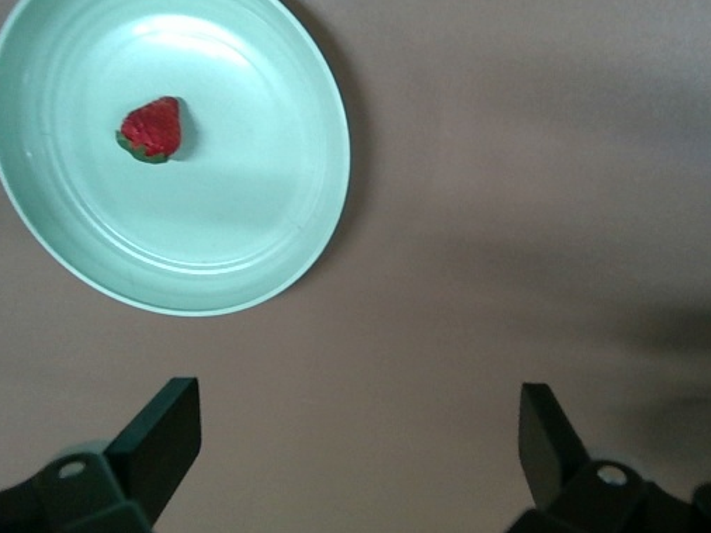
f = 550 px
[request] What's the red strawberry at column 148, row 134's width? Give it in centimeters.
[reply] 3.0 cm wide.
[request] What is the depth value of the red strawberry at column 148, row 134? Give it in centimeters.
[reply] The camera is 28.1 cm from the red strawberry at column 148, row 134.
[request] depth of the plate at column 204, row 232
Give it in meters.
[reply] Roughly 0.323 m from the viewpoint.
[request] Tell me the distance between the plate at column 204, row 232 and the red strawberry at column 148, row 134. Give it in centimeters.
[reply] I'd say 6.9 cm.
